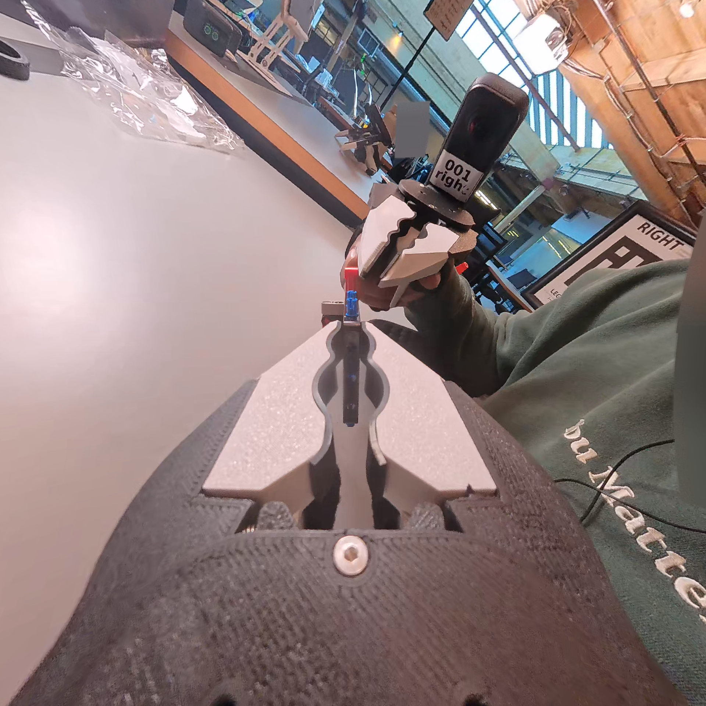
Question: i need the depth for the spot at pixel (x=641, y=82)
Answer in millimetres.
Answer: It's 3549 mm away.

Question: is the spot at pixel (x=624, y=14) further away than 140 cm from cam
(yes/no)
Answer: yes

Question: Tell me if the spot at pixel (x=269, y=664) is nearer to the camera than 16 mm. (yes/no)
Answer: no

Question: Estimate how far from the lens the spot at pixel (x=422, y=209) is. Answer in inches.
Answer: It's about 9.5 in away.

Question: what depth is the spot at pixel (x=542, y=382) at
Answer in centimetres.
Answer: It's about 29.4 cm away.

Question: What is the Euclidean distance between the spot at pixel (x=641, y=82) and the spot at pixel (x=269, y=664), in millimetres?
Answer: roughly 5925 mm

